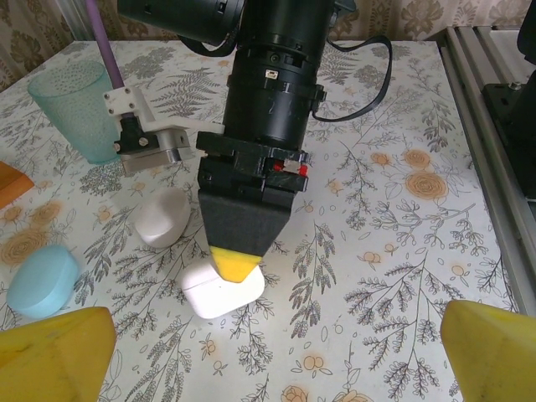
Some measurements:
- Pushing the teal cup leftward: does that bring it nearer the image centre?
= no
- With 12 o'clock as straight ahead, which is closer to the direction of the teal cup for a viewer in front of the camera looking back at it: 3 o'clock or 9 o'clock?
= 3 o'clock
